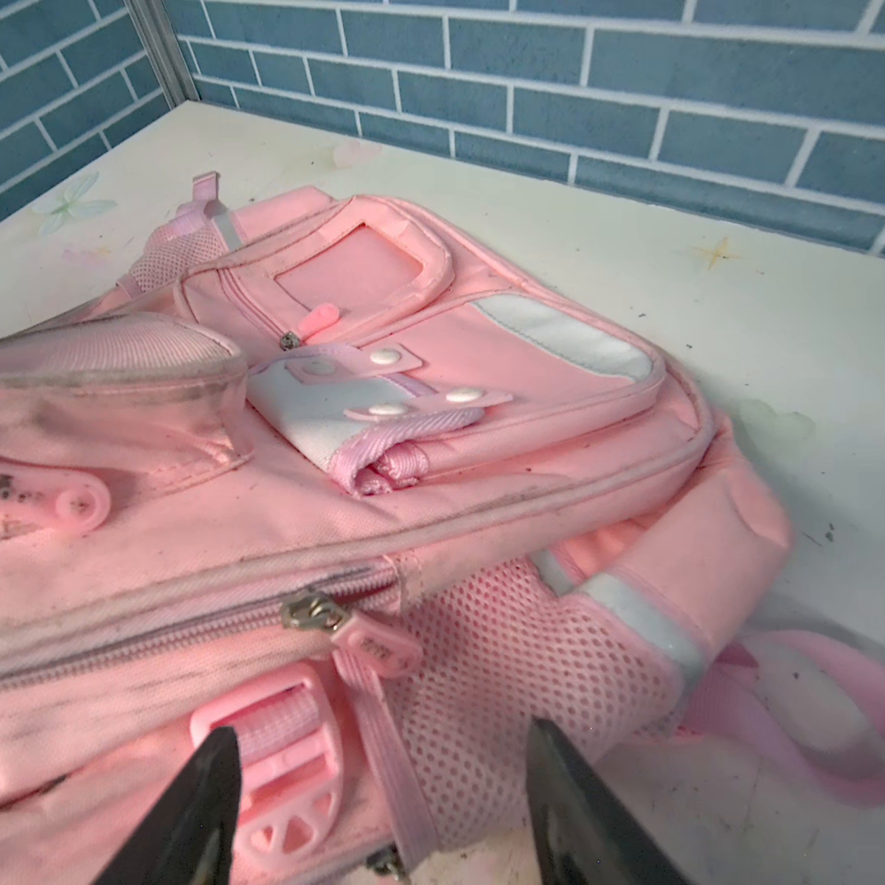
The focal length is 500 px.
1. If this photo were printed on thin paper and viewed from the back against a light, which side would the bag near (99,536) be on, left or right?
right
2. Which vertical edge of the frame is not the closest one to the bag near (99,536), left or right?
right
